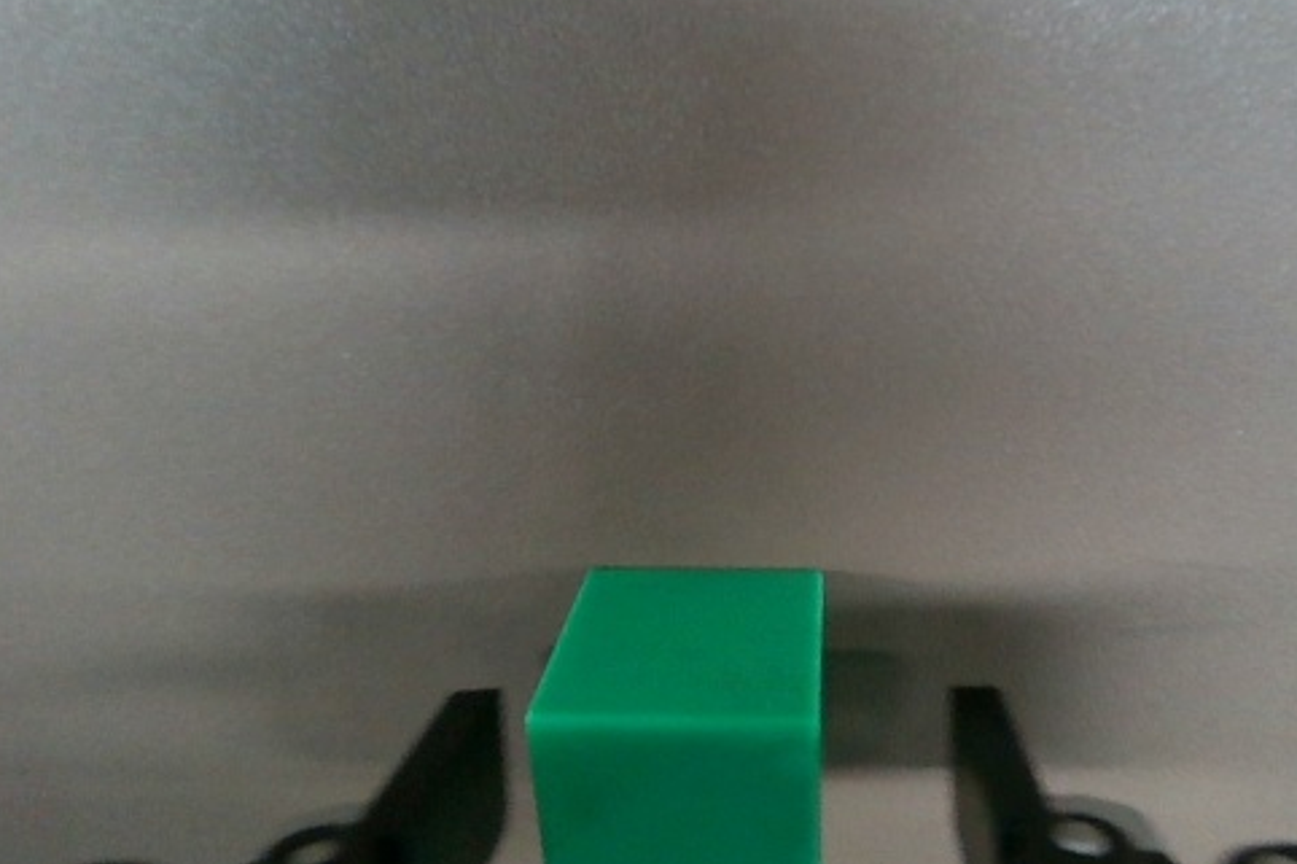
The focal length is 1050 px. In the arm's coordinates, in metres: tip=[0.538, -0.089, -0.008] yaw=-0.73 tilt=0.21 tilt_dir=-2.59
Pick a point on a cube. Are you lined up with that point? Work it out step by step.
Cube: at (679, 752)
Going straight down, the gripper lands at: (726, 727)
Error right in the picture ≈ -0.002 m
Error up in the picture ≈ 0.023 m, ignoring height (the point only appears below the landing spot because of the viewpoint)
Picture right, in the arm's axes = (cos(yaw), sin(yaw)) = (cos(-0.73), sin(-0.73)) = (0.745, -0.667)
Picture up, in the arm's axes = (-sin(yaw), cos(yaw)) = (0.667, 0.745)
Move = error right × picture right + error up × picture up = -0.002 × (0.745, -0.667) + 0.023 × (0.667, 0.745) = (0.014, 0.018) m
Goal = tip + move = (0.538, -0.089) + (0.014, 0.018) = (0.552, -0.071) m
Length of the move = √(0.014² + 0.018²) = 0.023 m
Lined up (within 0.02 m)? 0.023 ≥ 0.02, so no
